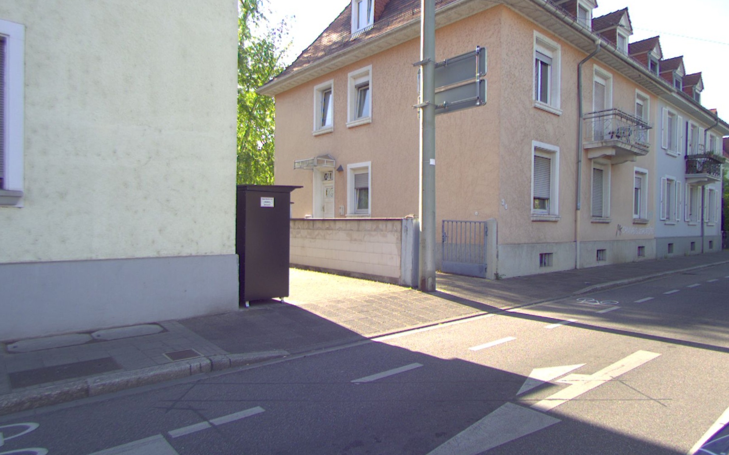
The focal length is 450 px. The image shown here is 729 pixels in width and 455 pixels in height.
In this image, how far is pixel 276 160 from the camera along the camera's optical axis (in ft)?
68.2

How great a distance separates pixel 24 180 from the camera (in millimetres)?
5301

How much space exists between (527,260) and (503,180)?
244 cm

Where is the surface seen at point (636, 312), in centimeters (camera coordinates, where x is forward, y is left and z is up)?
(820, -480, -146)

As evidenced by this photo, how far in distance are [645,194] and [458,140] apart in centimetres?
1182

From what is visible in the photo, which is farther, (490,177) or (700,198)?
(700,198)

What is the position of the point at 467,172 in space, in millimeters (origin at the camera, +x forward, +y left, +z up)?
(12995, -2916, 1507)

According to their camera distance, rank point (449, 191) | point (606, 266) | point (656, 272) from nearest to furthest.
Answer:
point (449, 191) < point (656, 272) < point (606, 266)

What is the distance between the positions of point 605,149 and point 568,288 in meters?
6.84

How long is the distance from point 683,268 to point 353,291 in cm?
1344

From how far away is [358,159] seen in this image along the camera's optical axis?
16433mm

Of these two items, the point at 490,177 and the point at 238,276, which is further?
the point at 490,177

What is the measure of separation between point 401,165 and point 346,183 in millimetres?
2862

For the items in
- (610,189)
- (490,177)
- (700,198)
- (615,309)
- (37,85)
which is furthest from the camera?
(700,198)

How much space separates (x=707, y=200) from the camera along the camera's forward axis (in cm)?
2631

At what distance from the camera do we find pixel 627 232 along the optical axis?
1833 cm

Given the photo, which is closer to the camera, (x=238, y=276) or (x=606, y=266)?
(x=238, y=276)

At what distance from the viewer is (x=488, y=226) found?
479 inches

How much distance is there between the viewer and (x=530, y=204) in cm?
1331

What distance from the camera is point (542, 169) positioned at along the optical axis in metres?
14.1

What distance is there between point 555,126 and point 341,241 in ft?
25.2

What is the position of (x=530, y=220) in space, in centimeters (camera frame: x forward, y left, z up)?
(1331, -480, 20)

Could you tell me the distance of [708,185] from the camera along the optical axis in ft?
86.3
